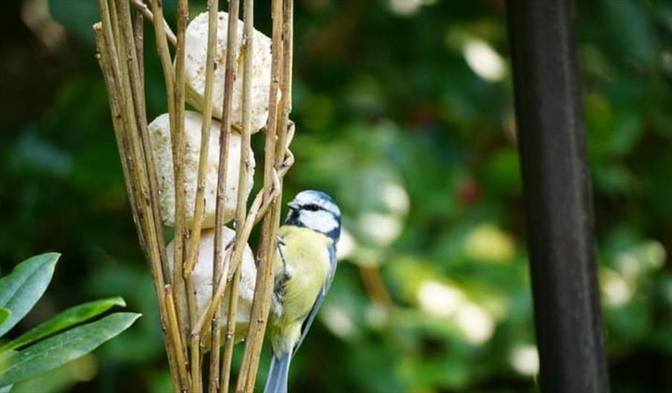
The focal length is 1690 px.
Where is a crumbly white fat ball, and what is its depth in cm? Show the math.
Location: (220, 67)
Endpoints: (193, 19), (265, 123)
Apparent size = √((265 - 193)² + (123 - 19)²) = 126 px
Actual size ≈ 6.2 cm
Depth = focal length × actual size / apparent size = 1690 × 6.2 / 126 = 83.2 cm
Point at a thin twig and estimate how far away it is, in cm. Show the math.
Location: (175, 333)
Endpoints: (166, 285), (186, 385)
Apparent size = √((186 - 166)² + (385 - 285)²) = 102 px
Actual size ≈ 4.9 cm
Depth = focal length × actual size / apparent size = 1690 × 4.9 / 102 = 81.2 cm
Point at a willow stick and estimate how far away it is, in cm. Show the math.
Location: (117, 123)
Endpoints: (104, 0), (146, 254)
Apparent size = √((146 - 104)² + (254 - 0)²) = 257 px
Actual size ≈ 12.6 cm
Depth = focal length × actual size / apparent size = 1690 × 12.6 / 257 = 82.9 cm
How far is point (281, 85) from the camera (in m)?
0.840
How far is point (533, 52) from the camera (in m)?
0.972
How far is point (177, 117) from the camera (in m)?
0.811
